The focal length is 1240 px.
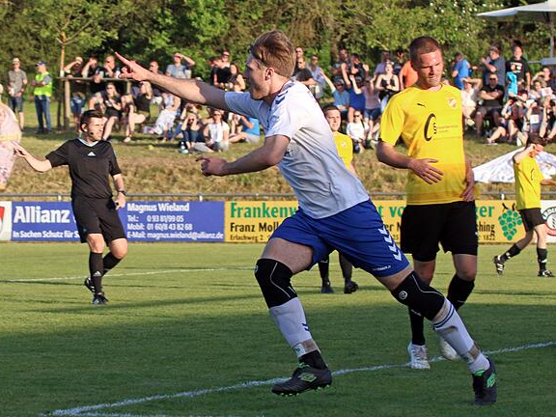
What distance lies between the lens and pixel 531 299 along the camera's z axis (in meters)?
13.7

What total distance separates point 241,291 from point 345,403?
28.0ft

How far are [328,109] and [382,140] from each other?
465 cm

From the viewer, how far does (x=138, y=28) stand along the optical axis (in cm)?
4730

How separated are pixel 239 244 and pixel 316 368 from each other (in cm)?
2192

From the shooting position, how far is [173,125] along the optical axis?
118 feet

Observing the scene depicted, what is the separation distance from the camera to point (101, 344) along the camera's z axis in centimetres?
966

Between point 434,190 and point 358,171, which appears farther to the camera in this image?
point 358,171

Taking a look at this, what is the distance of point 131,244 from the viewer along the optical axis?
1134 inches

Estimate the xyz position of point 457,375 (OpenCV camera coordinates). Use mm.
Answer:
(1130, 1051, 7855)

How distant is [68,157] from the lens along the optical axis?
1355 cm

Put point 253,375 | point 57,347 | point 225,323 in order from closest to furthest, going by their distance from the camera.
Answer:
point 253,375 < point 57,347 < point 225,323

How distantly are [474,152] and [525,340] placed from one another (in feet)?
74.7

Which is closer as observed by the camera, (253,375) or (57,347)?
(253,375)

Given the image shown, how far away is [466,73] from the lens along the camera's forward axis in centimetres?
3264

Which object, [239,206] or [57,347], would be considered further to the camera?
[239,206]

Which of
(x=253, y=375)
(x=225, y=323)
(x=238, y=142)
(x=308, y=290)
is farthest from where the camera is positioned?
(x=238, y=142)

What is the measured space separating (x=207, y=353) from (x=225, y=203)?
20057 millimetres

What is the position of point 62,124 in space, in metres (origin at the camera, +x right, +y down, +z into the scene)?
(-6.98, -2.73, 40.16)

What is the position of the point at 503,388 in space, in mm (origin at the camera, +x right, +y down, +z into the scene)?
(1312, 1048, 7247)

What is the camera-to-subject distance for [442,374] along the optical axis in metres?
7.90

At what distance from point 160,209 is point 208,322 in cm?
1820

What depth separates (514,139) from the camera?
3272 cm
